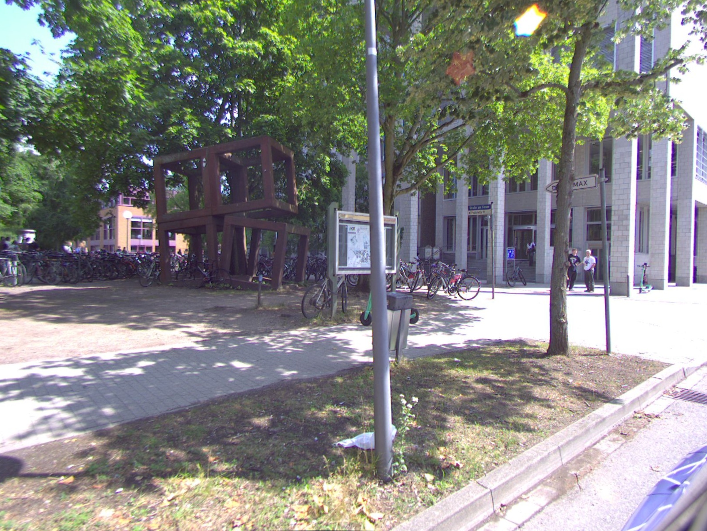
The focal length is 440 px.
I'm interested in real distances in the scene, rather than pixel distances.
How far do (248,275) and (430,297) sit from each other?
6.62m

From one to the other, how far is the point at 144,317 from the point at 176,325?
3.44 ft

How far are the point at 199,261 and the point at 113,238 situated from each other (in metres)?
65.6

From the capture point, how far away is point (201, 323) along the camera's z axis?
311 inches

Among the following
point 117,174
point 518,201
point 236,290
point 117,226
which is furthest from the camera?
point 117,226

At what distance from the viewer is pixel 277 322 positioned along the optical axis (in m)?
8.16

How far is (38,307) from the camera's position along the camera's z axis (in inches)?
338

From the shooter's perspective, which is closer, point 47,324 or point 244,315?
point 47,324

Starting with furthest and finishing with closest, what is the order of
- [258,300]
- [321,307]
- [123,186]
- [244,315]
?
[123,186], [258,300], [321,307], [244,315]

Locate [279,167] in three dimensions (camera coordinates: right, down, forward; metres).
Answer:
(-3.09, -3.90, 18.04)

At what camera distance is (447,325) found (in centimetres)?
869

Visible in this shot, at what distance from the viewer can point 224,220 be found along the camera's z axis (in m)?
14.0

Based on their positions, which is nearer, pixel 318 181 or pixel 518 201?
pixel 318 181

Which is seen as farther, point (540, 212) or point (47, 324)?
point (540, 212)

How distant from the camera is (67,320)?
24.3ft

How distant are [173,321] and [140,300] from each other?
3.36m

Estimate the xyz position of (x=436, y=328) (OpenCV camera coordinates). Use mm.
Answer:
(1528, 1126, 8251)

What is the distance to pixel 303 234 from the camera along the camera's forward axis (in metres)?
15.3

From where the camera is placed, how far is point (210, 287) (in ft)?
45.6

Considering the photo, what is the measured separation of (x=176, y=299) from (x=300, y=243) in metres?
5.34

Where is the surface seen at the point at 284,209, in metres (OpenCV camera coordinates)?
(-2.32, -1.82, 14.57)

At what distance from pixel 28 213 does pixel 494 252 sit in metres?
44.0

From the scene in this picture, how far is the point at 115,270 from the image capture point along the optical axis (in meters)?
17.9
